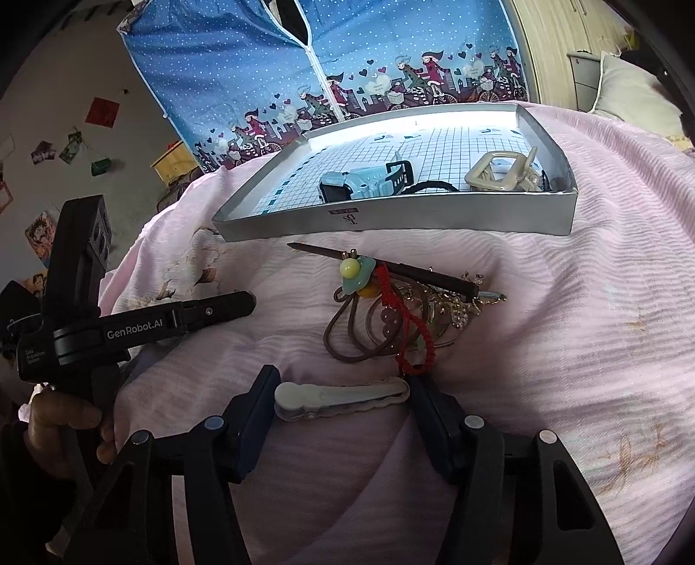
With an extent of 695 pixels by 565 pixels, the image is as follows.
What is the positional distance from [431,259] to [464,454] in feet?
0.37

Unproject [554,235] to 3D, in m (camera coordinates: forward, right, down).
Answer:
(0.125, 0.132, -0.042)

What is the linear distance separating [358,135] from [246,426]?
40.8cm

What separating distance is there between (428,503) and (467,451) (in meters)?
0.02

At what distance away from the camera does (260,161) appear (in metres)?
0.49

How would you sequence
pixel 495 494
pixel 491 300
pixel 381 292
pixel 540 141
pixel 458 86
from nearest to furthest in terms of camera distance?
pixel 495 494
pixel 491 300
pixel 381 292
pixel 540 141
pixel 458 86

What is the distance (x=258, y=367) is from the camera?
13.2 cm

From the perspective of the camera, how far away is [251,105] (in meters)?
0.81

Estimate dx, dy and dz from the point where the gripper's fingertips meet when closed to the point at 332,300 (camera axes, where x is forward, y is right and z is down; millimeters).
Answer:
(32, -7, -38)

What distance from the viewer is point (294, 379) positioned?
12.1cm

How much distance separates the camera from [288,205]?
282 millimetres

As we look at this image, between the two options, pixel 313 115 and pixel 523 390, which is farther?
pixel 313 115

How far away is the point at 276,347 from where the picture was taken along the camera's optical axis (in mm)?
142

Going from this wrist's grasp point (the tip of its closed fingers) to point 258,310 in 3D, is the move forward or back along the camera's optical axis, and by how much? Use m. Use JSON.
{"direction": "forward", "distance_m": 0.050}

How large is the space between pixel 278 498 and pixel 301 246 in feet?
0.60

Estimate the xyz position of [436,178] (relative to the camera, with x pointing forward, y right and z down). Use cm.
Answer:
(20.8, 8.2, -11.0)

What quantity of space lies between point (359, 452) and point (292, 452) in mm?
27

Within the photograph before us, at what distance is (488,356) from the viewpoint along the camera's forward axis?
0.09 metres

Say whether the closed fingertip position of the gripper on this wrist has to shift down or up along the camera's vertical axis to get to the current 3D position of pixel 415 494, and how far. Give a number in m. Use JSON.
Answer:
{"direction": "down", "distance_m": 0.026}

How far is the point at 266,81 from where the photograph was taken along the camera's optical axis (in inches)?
28.42

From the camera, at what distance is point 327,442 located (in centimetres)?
9.0

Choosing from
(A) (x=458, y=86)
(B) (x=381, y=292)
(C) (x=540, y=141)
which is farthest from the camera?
(A) (x=458, y=86)

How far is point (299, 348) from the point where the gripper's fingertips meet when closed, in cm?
2.8

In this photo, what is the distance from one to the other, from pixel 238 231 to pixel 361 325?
0.19m

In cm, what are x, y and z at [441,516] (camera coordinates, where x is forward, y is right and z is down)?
(6.1, 3.2, 6.8)

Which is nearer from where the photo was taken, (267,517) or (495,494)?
(495,494)

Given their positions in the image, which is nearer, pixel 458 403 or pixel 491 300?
pixel 458 403
